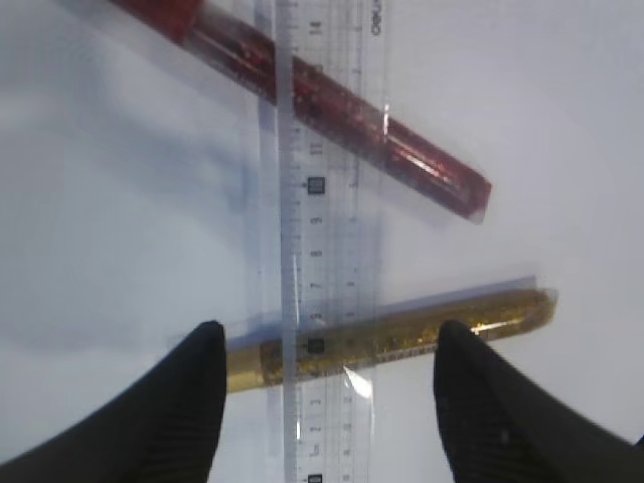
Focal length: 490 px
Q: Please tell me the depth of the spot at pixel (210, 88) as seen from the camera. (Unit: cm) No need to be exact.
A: 14 cm.
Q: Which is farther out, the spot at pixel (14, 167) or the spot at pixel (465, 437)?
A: The spot at pixel (14, 167).
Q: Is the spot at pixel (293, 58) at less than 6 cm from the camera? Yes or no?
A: No.
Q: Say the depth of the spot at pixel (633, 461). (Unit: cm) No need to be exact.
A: 7 cm.
